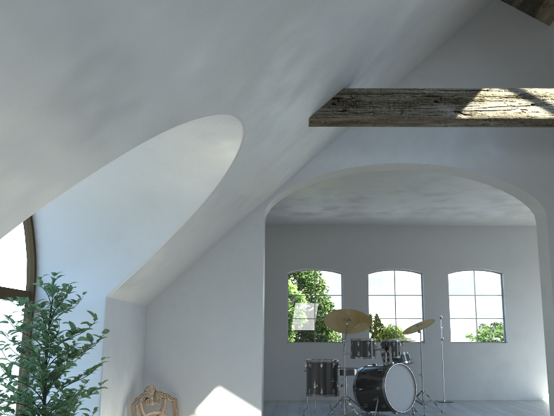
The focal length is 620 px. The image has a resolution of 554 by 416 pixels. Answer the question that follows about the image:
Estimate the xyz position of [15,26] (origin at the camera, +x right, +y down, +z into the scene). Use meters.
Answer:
(-0.70, -0.48, 1.70)

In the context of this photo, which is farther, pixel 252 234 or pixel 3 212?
pixel 252 234

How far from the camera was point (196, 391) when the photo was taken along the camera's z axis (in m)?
5.38

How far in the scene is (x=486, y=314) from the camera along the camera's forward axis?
10551mm

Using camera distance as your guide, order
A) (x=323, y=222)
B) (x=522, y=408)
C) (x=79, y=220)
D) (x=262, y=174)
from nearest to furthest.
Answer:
(x=79, y=220) < (x=262, y=174) < (x=522, y=408) < (x=323, y=222)

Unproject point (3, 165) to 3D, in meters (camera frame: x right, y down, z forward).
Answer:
(-0.93, -0.15, 2.18)

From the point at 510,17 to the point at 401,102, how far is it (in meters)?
2.26

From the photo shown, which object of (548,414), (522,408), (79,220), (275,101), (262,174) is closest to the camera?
(275,101)

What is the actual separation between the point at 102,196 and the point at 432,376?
25.1ft

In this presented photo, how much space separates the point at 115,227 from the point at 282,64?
1799mm

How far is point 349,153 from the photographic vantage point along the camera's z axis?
5764 mm

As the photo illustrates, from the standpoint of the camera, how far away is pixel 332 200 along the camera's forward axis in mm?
8855

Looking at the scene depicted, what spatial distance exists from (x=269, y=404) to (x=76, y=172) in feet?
25.6

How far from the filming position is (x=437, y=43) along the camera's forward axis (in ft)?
18.8

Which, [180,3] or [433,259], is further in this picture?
[433,259]

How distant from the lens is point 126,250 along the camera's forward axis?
4.41 metres

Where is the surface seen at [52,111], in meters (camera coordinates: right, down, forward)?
(-0.75, -0.32, 2.13)

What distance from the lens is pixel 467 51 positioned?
5.93 meters

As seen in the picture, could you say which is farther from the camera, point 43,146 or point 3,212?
point 3,212

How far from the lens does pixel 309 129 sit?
4.81 m

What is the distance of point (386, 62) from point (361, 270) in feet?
20.5

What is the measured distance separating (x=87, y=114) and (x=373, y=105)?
2655mm

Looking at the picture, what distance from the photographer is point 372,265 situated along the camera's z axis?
1069 cm
